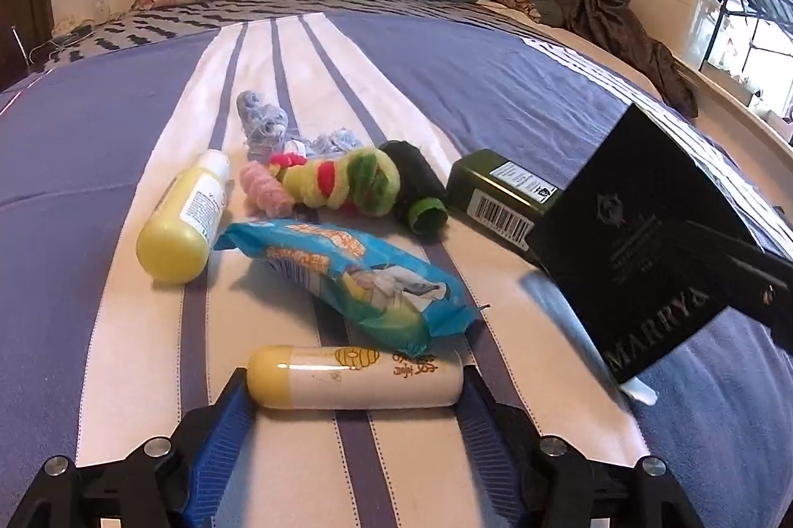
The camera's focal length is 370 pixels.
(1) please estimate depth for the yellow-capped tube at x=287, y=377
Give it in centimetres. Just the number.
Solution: 10.5
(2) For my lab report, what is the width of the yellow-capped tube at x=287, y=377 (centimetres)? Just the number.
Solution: 1.9
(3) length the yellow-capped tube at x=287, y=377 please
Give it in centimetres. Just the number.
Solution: 6.5
